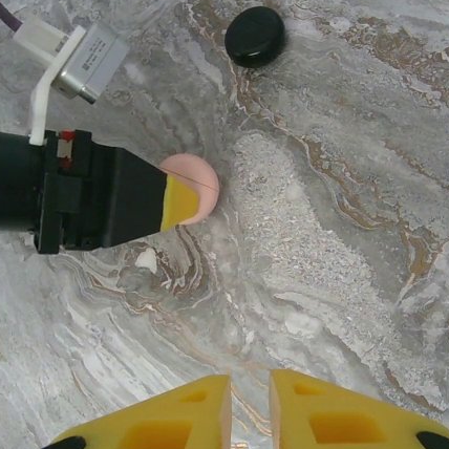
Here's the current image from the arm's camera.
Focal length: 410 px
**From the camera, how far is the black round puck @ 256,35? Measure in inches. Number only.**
12.3

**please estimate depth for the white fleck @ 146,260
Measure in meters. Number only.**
0.325

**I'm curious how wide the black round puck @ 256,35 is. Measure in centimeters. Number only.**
4.8

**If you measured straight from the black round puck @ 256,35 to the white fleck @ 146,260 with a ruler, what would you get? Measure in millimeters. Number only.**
195

